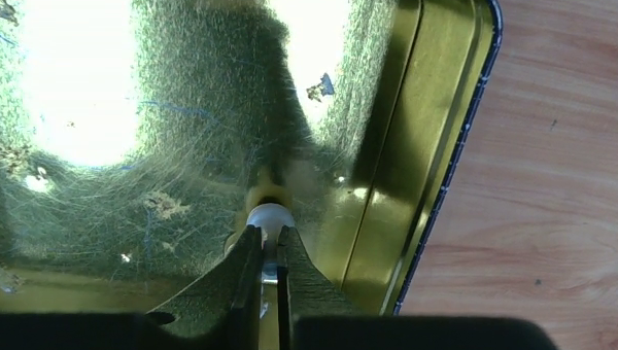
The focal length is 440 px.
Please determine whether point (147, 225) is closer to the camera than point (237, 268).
Nope.
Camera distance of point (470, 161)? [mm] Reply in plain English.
About 179 mm from the camera.
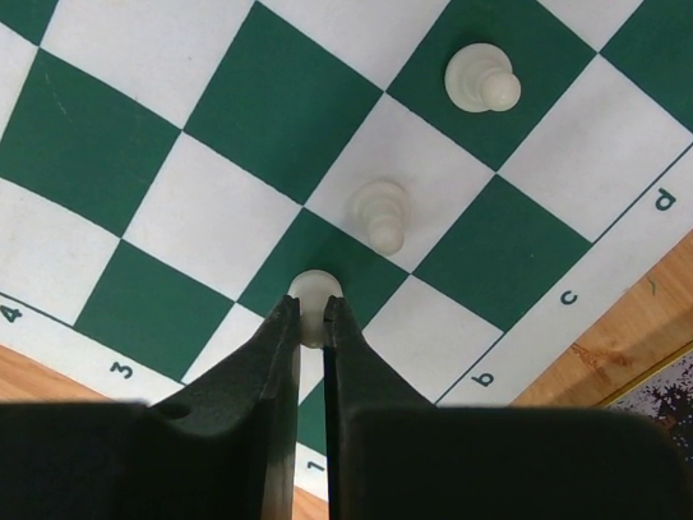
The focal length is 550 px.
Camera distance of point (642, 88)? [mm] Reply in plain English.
About 135 mm from the camera.
